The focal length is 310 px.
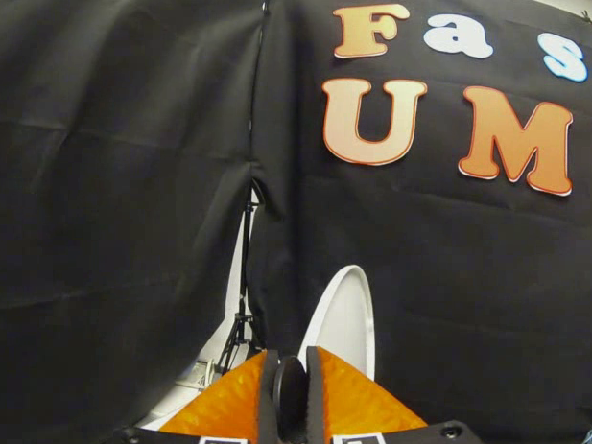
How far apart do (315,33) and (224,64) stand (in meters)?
0.42

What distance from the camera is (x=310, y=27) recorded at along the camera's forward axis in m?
1.04

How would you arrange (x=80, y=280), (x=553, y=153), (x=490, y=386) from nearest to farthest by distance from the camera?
(x=80, y=280)
(x=553, y=153)
(x=490, y=386)

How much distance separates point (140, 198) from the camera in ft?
2.27

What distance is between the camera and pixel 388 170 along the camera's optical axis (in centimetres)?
93.7

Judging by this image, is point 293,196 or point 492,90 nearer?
point 492,90

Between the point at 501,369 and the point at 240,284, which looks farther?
the point at 240,284

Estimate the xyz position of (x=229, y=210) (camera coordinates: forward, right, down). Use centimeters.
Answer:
(101.0, -21.6, -4.4)

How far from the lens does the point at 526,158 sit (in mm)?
743

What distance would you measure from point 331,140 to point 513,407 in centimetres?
131.9

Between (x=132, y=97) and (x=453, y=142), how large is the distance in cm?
88.7

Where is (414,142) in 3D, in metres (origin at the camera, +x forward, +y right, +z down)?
(0.892, 0.362, -0.282)

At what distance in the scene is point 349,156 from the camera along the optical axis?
98.8cm

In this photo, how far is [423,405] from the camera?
0.90m

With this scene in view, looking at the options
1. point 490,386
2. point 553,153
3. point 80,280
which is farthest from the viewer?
point 490,386

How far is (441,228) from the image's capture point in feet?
2.85

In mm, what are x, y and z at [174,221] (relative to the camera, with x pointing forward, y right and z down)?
(805, -328, -4)

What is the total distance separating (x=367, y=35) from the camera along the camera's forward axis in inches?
37.37

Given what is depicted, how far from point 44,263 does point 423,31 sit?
1354 millimetres

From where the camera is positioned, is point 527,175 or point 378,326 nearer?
point 527,175

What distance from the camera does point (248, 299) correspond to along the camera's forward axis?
1.17m

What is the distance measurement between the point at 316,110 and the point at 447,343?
1.01 metres

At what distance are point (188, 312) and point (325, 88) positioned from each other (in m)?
0.97
